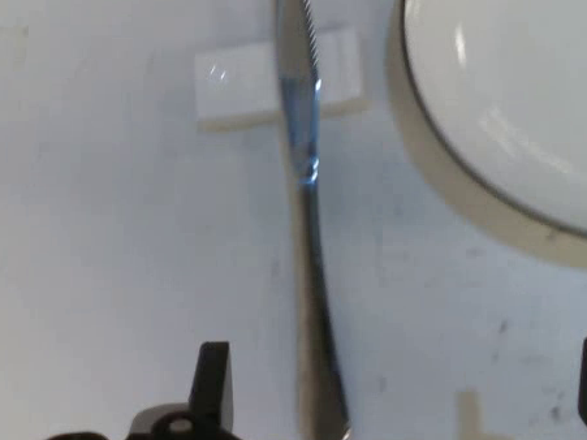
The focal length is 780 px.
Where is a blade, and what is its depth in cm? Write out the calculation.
Pixel: (300, 81)
Endpoints: (276, 49), (315, 45)
Size in pixels = √((315 − 276)² + (49 − 45)²) = 39 px
Physical size ≈ 1.7 cm
Distance = focal length × physical size / size in pixels = 780 × 1.7 / 39 = 34.0 cm
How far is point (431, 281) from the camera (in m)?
0.32
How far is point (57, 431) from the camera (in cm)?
35.4
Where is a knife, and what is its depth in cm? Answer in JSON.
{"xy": [323, 406], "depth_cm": 32.4}
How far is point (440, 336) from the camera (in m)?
0.32
